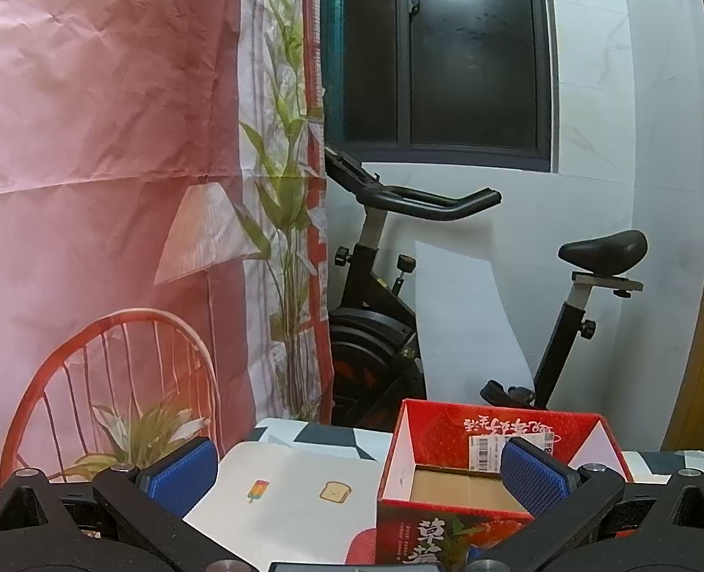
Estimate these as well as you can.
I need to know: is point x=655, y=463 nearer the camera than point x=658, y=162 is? yes
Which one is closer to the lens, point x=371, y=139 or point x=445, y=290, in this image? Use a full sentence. Depth-wise, of point x=371, y=139 and point x=445, y=290, the nearer is point x=445, y=290.
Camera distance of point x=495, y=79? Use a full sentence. The distance between the lens and point x=495, y=79 is 1.4m.
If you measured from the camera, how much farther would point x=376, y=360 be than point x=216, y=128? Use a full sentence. The camera's distance to point x=376, y=360 is greater than its distance to point x=216, y=128 by 0.6m.
